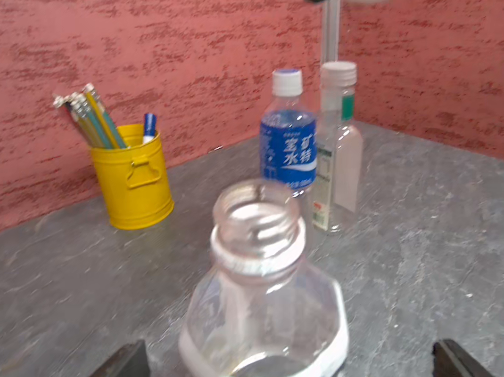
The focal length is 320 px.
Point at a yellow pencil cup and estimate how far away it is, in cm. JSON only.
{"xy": [132, 174], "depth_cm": 41.8}
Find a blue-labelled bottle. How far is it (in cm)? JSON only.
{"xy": [289, 122], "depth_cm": 32.4}
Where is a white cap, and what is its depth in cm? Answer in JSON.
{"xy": [339, 72], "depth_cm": 35.3}
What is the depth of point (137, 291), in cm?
35.4
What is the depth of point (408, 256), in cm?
39.6
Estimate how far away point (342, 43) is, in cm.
87.8
